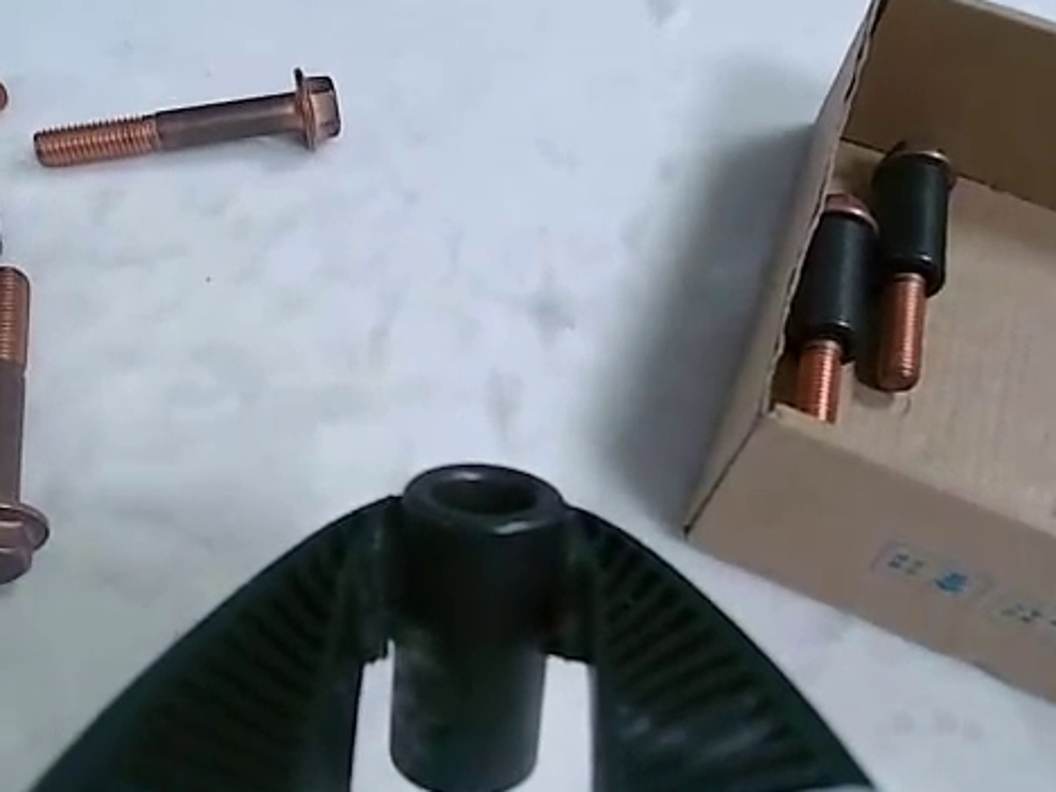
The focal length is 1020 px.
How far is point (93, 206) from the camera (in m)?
0.24
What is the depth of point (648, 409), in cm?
21.9
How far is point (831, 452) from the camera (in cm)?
16.4
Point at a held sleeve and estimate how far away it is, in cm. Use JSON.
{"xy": [470, 666], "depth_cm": 12.2}
